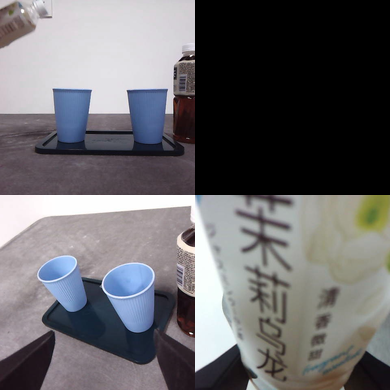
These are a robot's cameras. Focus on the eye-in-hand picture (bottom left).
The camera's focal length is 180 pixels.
Which way should I jog the tool to line it up with the tray at <93, 329>, left or right?
left
Tell me the along-axis distance from the gripper's tips to the tray at <93, 329>. Report lengths in centimetres. Leave out the unit.
20.8
